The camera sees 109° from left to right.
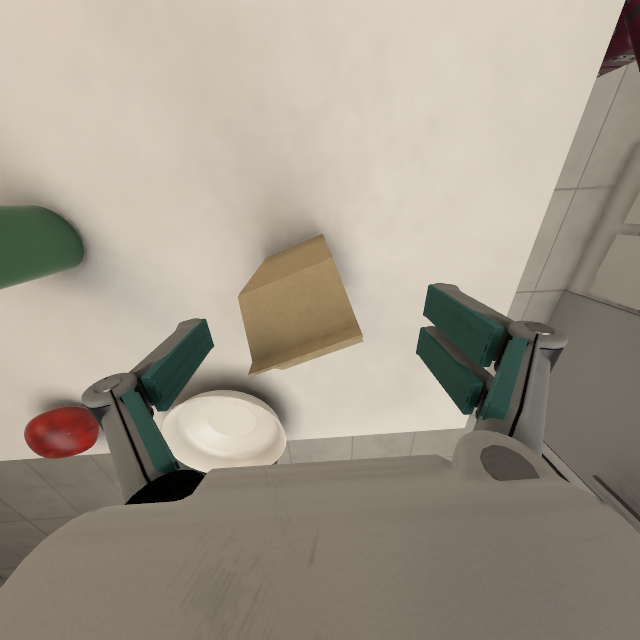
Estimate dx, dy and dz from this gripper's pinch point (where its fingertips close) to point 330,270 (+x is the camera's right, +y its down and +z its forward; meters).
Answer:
(0.009, -0.039, 0.031)

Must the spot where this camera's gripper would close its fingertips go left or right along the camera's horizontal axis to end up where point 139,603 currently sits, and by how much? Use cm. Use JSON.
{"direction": "left", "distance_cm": 1.7}

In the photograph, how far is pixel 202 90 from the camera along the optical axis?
0.708 ft

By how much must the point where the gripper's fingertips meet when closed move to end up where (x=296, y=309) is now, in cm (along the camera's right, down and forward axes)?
(-1.5, -1.1, 3.0)

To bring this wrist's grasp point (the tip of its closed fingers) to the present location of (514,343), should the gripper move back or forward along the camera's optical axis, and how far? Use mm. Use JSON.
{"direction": "back", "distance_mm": 60}

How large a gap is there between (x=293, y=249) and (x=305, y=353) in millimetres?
159

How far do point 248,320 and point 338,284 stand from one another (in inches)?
2.77

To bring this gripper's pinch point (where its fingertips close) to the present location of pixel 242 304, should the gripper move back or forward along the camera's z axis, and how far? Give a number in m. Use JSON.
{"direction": "forward", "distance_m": 0.041}

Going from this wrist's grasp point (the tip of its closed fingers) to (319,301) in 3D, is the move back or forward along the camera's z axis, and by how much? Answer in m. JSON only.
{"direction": "forward", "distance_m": 0.028}

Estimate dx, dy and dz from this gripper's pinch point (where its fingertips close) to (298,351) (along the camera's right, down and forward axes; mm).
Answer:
(-12, 17, 17)

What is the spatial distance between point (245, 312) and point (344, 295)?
0.243 feet

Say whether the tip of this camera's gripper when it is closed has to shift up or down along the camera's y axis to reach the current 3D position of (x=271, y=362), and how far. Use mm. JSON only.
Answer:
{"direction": "down", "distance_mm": 24}

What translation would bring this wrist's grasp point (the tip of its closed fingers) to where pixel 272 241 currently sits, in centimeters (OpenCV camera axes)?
(-5.7, -10.0, 15.0)

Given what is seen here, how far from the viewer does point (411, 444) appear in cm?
167.8

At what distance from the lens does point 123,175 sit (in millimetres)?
243

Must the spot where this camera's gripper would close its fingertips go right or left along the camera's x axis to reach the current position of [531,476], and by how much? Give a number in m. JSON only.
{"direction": "right", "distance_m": 0.035}

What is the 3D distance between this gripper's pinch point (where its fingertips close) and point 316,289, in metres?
0.040

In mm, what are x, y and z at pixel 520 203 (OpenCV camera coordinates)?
(242, -140, 275)

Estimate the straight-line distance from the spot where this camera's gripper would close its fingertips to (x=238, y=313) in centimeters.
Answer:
22.4

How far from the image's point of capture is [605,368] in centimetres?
100.5
